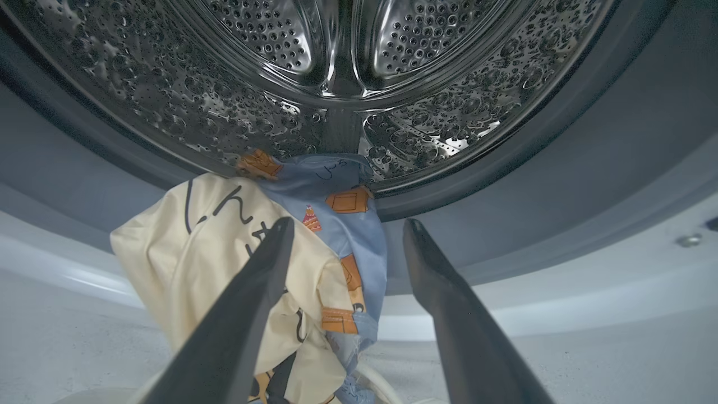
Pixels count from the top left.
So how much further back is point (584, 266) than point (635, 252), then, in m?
0.020 m
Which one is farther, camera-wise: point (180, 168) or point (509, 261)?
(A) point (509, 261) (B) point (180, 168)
B
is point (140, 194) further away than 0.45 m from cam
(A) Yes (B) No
B
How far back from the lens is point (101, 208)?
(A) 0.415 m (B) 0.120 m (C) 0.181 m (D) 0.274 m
C
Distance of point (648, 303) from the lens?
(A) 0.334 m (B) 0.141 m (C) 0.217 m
B
